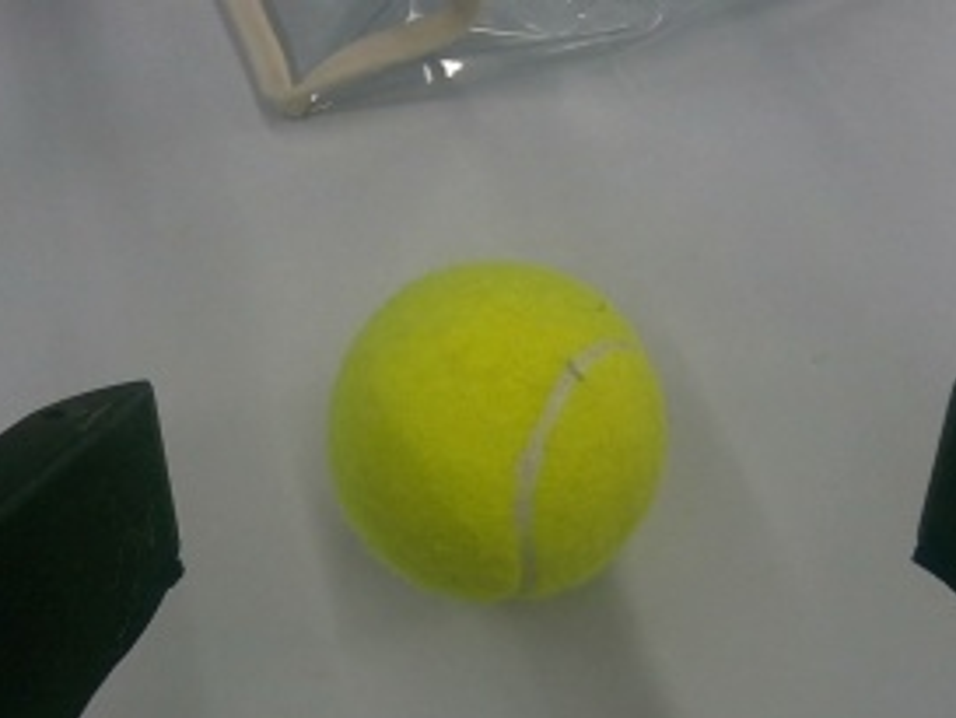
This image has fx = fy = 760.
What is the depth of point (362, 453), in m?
0.131
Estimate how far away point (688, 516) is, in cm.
18.2
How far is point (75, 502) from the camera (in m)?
0.070
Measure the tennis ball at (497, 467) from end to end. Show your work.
True size ~ 6.0 cm
Endpoints: (497, 264), (497, 600)
Size in pixels = 600 - 264 = 336 px
